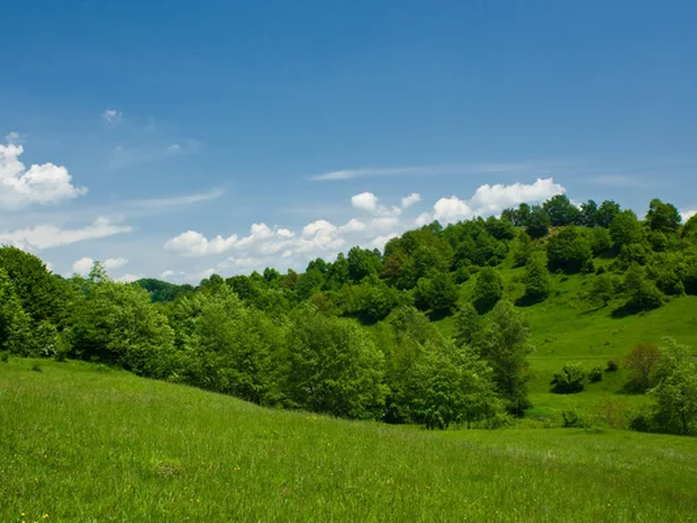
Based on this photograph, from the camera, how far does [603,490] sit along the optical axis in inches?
494

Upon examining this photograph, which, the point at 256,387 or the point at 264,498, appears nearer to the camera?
the point at 264,498

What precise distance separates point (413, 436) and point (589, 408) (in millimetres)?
66572

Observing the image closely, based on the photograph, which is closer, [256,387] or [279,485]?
[279,485]

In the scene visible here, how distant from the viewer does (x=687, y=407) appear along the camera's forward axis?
58.1m

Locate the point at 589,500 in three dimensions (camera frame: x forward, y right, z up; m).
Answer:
(10.94, 5.29, -5.26)

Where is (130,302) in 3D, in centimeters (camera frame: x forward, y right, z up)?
(6458, -2877, -547)

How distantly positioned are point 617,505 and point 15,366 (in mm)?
40977

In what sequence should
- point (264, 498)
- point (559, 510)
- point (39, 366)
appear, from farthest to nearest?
point (39, 366) > point (559, 510) > point (264, 498)

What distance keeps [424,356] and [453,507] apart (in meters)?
59.6

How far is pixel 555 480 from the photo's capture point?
12.9 m

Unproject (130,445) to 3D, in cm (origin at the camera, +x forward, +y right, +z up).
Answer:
(1028, -458, -386)

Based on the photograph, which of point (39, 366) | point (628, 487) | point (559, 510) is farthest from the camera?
point (39, 366)

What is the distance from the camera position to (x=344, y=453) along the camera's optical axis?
42.0 feet

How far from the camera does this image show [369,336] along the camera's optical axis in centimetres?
7780

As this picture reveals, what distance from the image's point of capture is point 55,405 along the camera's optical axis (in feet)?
43.2

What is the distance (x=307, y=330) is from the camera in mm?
59616

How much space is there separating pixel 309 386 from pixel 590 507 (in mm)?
49443

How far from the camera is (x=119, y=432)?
11233mm

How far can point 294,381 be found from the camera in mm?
58059

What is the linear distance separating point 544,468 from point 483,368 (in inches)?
2174

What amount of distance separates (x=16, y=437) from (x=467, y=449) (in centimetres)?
1374
